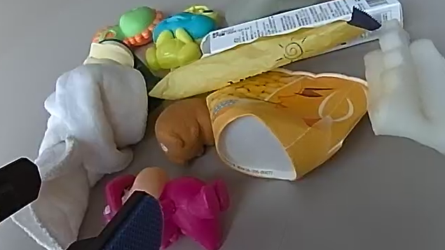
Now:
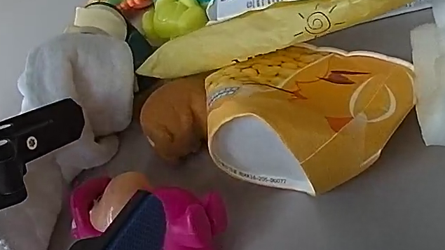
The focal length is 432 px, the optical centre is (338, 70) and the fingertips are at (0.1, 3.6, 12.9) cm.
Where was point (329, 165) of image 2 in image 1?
[306, 151]
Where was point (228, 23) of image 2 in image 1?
[222, 54]
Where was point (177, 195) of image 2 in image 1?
[191, 182]
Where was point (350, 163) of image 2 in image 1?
[321, 150]
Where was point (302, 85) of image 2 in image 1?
[283, 98]
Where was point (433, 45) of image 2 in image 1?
[379, 64]
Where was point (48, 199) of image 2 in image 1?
[77, 200]
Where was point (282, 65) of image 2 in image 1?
[266, 84]
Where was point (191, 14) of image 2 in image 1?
[188, 49]
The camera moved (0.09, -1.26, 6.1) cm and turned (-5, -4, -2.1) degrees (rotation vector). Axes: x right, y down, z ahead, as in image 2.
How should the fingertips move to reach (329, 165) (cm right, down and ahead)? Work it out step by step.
Match in image 1: (306, 151)
Lens distortion: small
Corrected for the turn = (306, 151) rotated by (5, 4, 2.1) degrees = (334, 112)
Parallax in y = 112 - 165 = -53 px
Pixels from centre = 112 - 70 = 42 px
Depth = (focal length · move down - pixels from centre · move ahead) / parallax = (432 · (-1.26) - 42 · 6.1) / (-53) = (-544.32 - 256.2) / (-53) = -800.52 / (-53) = 15.1 cm
Right of the camera = (x - centre x) · depth / focal length = (329 - 338) · 15.1 / 432 = -0.3 cm
Down from the camera = (y - centre y) · depth / focal length = (165 - 70) · 15.1 / 432 = 3.3 cm
From the fingertips = (right, down, depth) - fingertips = (-0.3, 3.3, 15.1) - (0.1, 3.6, 12.9) = (-0.4, -0.3, 2.2) cm
Would closing now pinch that exact spot? no
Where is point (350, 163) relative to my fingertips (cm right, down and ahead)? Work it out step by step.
Match in image 1: (321, 150)
Lens distortion: small
Corrected for the turn = (321, 150) rotated by (5, 4, 2.1) degrees = (349, 111)
Parallax in y = 111 - 163 = -52 px
Pixels from centre = 111 - 70 = 41 px
Depth = (focal length · move down - pixels from centre · move ahead) / parallax = (432 · (-1.26) - 41 · 6.1) / (-52) = (-544.32 - 250.1) / (-52) = -794.42 / (-52) = 15.3 cm
Right of the camera = (x - centre x) · depth / focal length = (350 - 338) · 15.3 / 432 = 0.4 cm
Down from the camera = (y - centre y) · depth / focal length = (163 - 70) · 15.3 / 432 = 3.3 cm
From the fingertips = (right, down, depth) - fingertips = (0.4, 3.3, 15.3) - (0.1, 3.6, 12.9) = (0.3, -0.3, 2.4) cm
Would closing now pinch that exact spot? no
